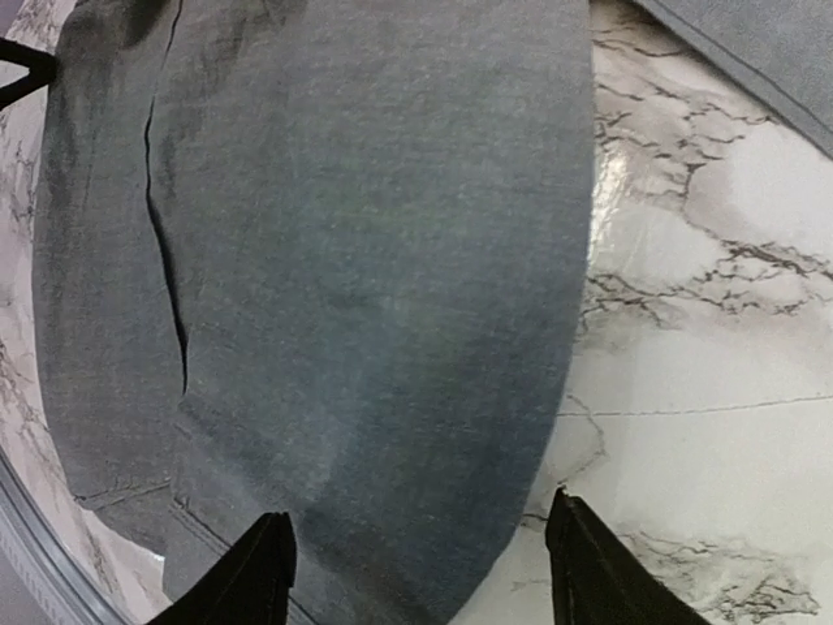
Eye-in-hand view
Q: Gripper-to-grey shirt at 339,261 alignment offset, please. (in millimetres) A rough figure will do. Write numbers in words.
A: left by twenty-two millimetres; up by forty millimetres
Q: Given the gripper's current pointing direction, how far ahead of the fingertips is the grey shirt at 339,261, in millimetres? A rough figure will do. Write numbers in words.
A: seventy millimetres
